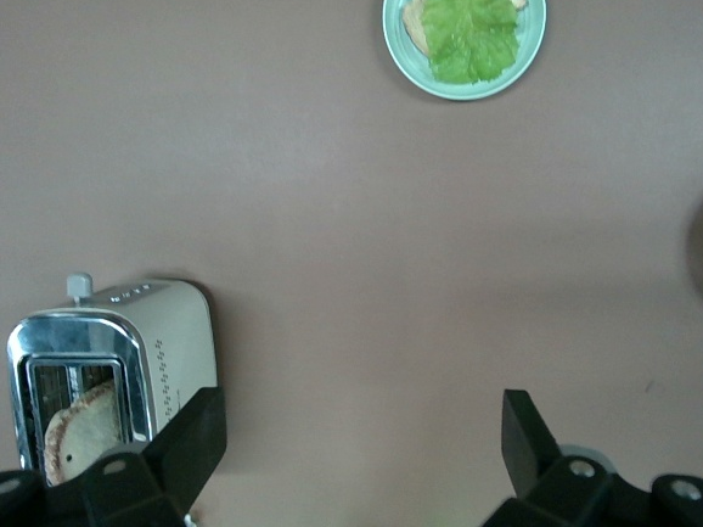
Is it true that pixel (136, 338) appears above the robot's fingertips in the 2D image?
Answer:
yes
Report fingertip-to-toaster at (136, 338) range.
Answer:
41.5 cm
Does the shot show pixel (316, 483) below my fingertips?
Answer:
yes
